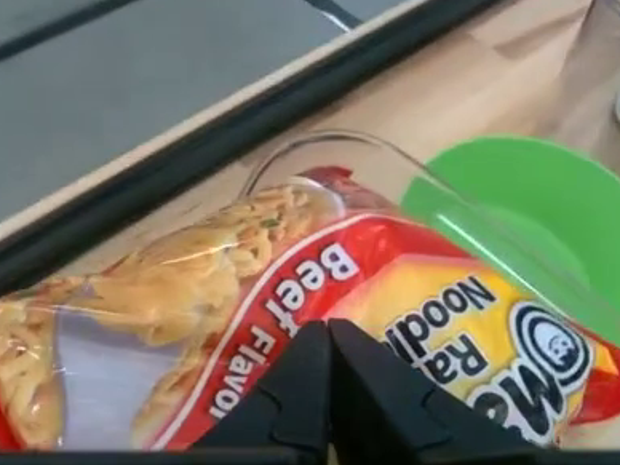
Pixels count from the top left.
point <235, 0> compared to point <419, 243>, nearer ... point <419, 243>
camera range to the red ramen noodle packet at <413, 302> (cm) ... 11.4
point <337, 353> depth value (cm) ... 8.9
